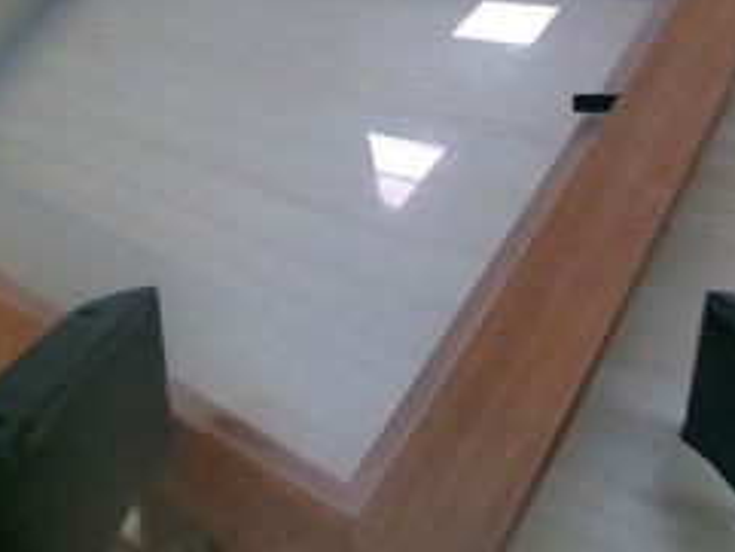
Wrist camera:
depth to the surface at column 446, row 160	6.7 inches.
depth reading for the surface at column 547, row 547	4.8 inches.
the surface at column 709, row 367 camera depth	3.6 inches.
